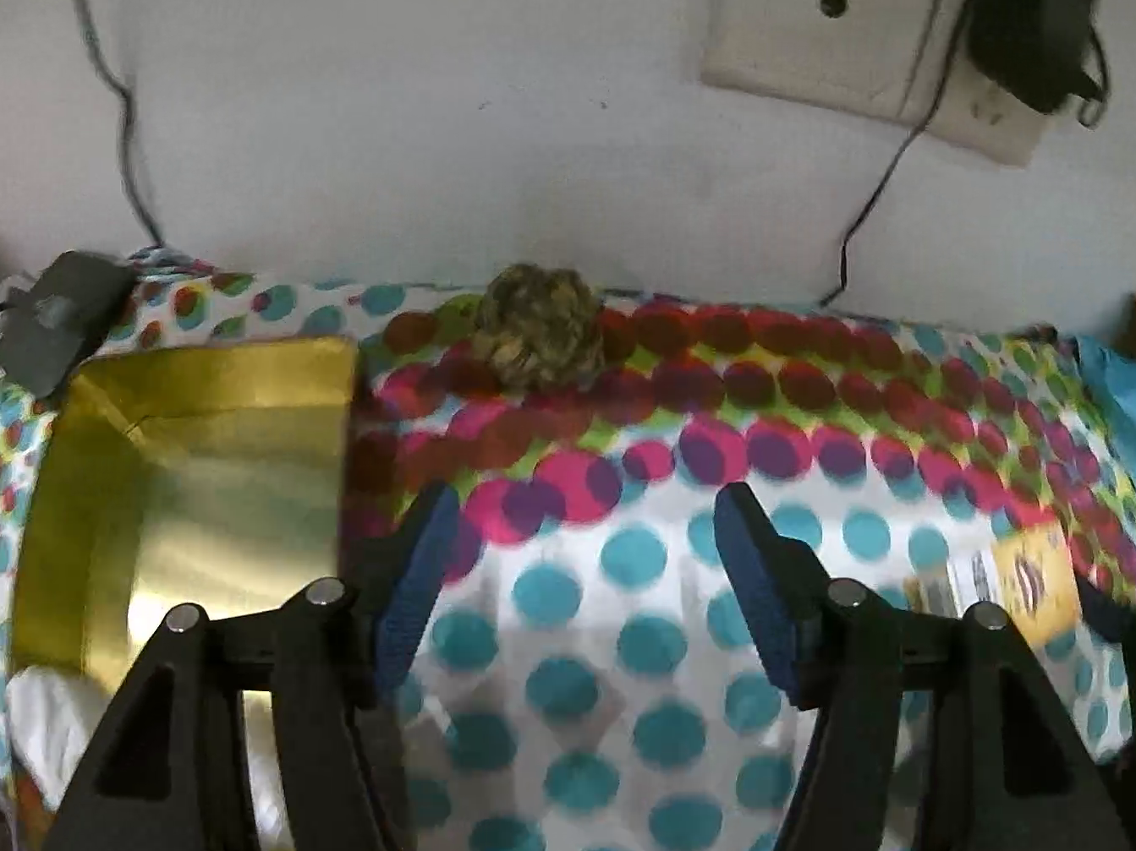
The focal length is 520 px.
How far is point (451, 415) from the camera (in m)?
0.211
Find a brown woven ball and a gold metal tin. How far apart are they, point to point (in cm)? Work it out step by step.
Brown woven ball: at (539, 336), depth ≈ 18.3 cm
Gold metal tin: at (198, 485), depth ≈ 17.3 cm
Difference across the image ≈ 16.3 cm
Depth difference = 18.3 − 17.3 = 1.0 cm
Distance = √(difference across the image² + depth difference²) = √(16.3² + 1.0²) = 16.3 cm
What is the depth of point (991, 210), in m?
0.200
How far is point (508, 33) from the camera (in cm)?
16.3
